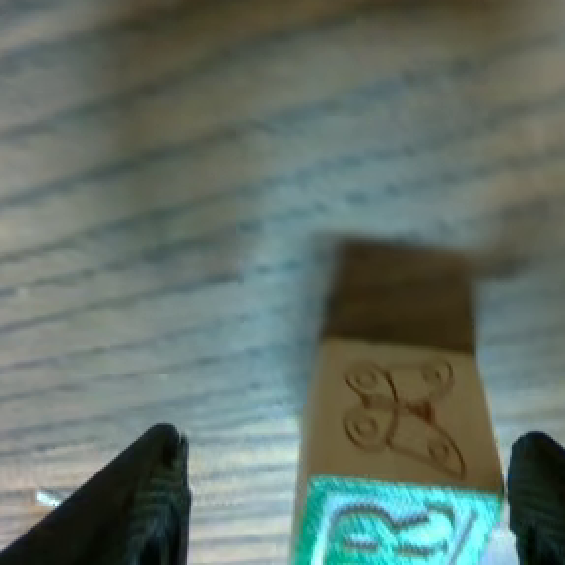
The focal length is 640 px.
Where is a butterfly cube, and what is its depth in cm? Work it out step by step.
Pixel: (398, 508)
Endpoints: (301, 458), (500, 475)
Apparent size = sqrt((500 - 301)**2 + (475 - 458)**2) = 200 px
Actual size ~ 3.0 cm
Distance = focal length * actual size / apparent size = 640 * 3.0 / 200 = 9.6 cm
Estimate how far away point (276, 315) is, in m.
0.114
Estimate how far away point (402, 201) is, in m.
0.102
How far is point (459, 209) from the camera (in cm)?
10.3
